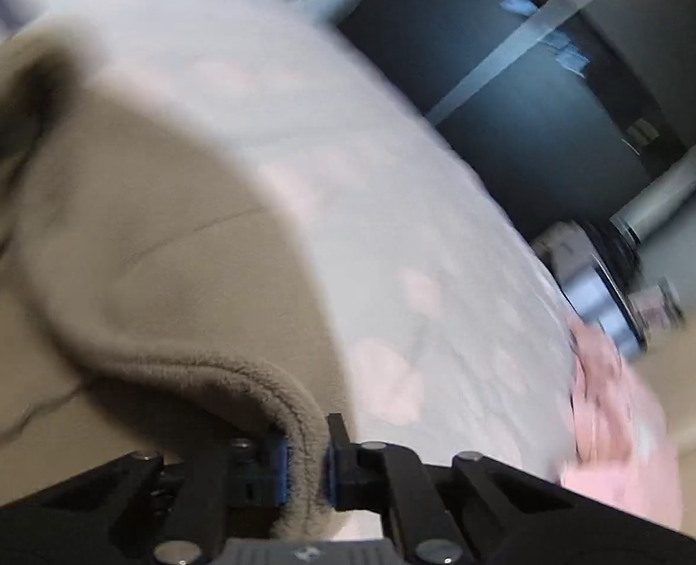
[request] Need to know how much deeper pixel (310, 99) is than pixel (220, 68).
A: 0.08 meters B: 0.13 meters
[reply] B
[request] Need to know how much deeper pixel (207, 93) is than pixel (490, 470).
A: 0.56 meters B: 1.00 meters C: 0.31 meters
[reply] C
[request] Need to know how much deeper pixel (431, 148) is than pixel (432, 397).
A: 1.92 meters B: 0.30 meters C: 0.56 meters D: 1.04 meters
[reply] C
